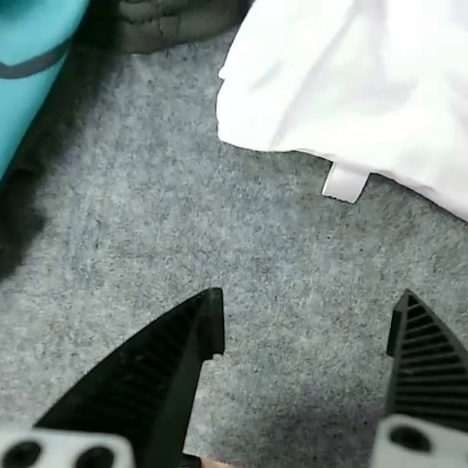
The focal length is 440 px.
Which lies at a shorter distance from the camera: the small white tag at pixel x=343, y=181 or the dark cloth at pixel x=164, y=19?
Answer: It looks like the dark cloth is nearer.
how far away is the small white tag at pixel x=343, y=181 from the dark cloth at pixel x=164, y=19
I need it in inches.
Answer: It's about 3.5 in.
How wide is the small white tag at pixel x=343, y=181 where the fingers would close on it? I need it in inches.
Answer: Around 0.6 in across.
